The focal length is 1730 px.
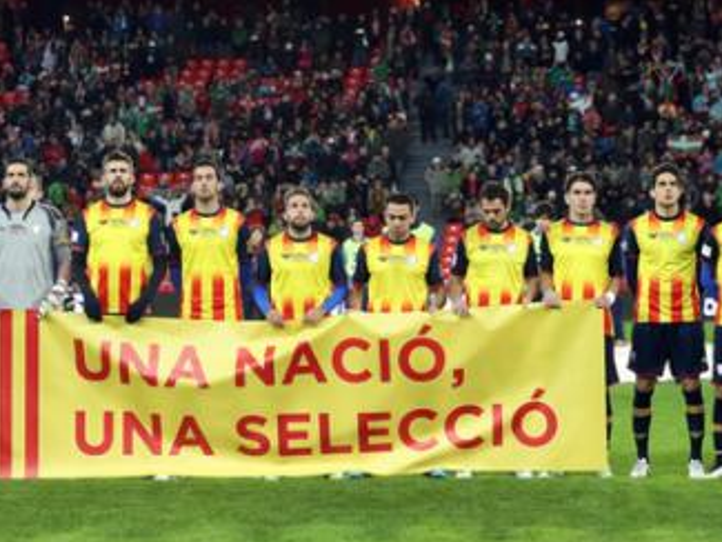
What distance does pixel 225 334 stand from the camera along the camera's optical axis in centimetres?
1164

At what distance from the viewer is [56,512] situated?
10.8 meters

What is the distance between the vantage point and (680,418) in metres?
16.7

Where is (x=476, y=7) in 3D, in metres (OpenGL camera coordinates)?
(2.69, 6.13, -40.52)

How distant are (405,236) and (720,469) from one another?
281cm

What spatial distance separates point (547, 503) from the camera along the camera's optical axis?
36.6 feet

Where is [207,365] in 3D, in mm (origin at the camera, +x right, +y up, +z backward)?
(-1025, -632, -11566)

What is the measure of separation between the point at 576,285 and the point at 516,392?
1.33 metres

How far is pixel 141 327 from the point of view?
11.7 metres

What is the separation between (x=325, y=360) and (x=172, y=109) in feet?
86.4

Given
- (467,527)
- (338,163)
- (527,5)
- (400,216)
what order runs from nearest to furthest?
(467,527) < (400,216) < (338,163) < (527,5)

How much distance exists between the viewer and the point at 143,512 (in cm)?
1082

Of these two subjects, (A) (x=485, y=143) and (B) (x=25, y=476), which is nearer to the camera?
(B) (x=25, y=476)

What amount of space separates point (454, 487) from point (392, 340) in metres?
1.13

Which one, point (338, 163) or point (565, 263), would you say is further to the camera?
point (338, 163)

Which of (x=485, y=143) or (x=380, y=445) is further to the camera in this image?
(x=485, y=143)

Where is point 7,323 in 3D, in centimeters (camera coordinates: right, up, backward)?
(-238, -35, -1161)

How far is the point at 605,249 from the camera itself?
41.4ft

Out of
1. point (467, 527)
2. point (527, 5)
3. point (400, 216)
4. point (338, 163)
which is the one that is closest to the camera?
point (467, 527)

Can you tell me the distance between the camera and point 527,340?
1170 centimetres

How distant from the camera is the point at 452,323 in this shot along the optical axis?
11.7 m

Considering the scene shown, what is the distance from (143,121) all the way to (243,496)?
26052 millimetres

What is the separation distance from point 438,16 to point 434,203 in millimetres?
7159
